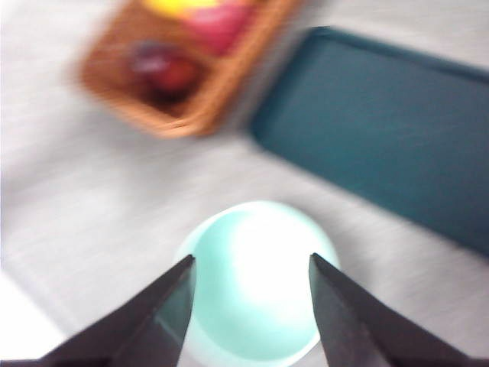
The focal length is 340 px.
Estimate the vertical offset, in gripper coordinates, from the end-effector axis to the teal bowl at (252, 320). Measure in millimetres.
down: 143 mm
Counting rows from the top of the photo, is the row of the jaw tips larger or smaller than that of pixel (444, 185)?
larger
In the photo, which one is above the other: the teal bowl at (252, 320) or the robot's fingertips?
the robot's fingertips
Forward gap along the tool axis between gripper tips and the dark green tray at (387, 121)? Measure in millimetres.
about 214 mm
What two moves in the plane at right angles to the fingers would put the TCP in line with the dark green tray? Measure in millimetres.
right: 126 mm, up: 9 mm
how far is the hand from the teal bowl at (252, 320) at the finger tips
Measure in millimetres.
about 192 mm
